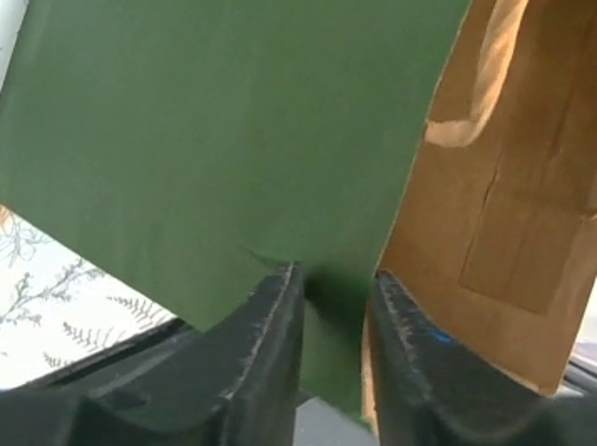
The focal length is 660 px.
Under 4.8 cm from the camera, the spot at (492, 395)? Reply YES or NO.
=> NO
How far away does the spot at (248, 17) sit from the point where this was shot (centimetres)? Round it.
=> 19 cm
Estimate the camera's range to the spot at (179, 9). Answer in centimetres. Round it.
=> 22 cm
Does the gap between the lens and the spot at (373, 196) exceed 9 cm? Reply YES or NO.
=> YES
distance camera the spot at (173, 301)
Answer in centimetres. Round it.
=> 20 cm
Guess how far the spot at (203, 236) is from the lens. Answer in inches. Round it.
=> 8 in
